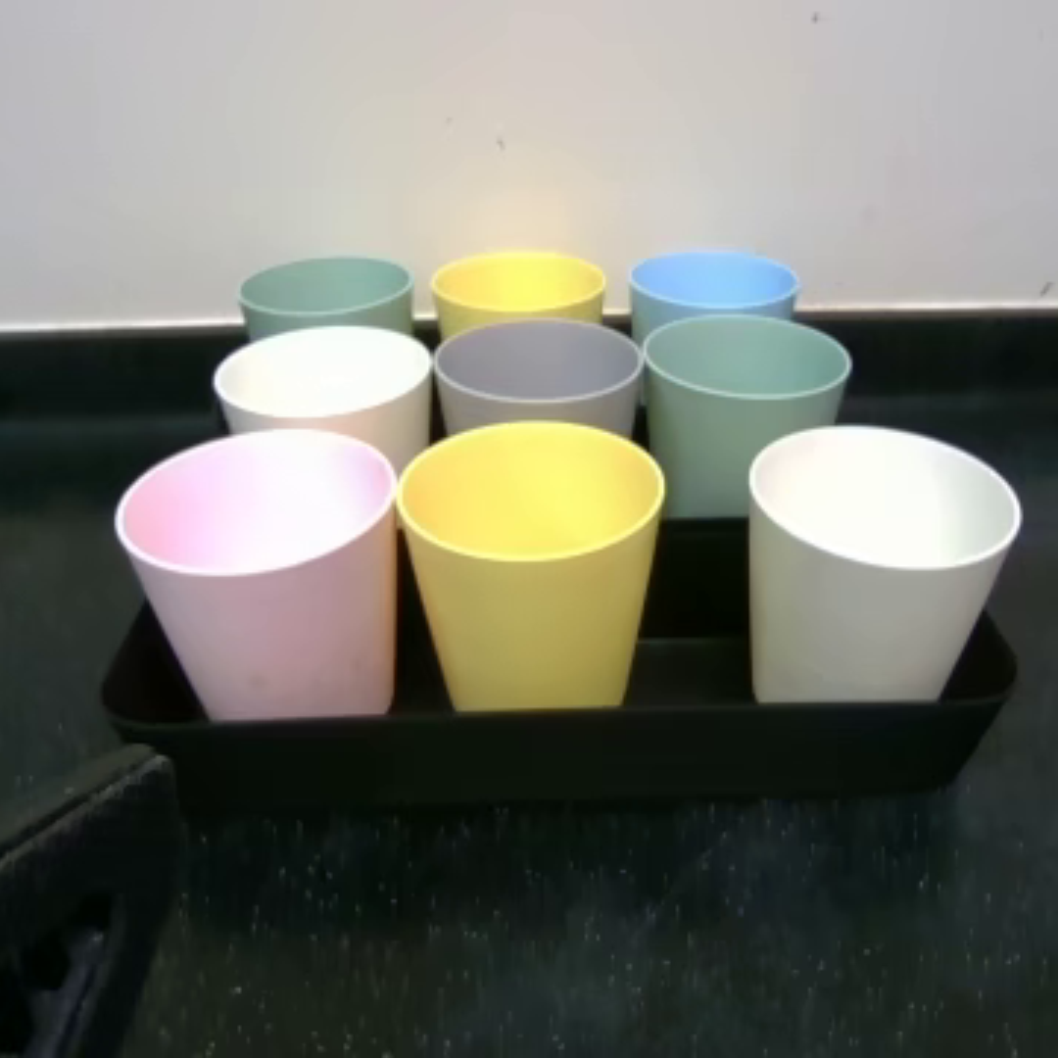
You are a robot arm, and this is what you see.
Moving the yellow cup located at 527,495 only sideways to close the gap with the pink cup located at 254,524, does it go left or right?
left

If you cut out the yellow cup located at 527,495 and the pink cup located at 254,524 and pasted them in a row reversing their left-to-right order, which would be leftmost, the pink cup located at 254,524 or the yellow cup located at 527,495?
the yellow cup

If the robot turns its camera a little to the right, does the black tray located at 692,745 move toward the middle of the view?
yes

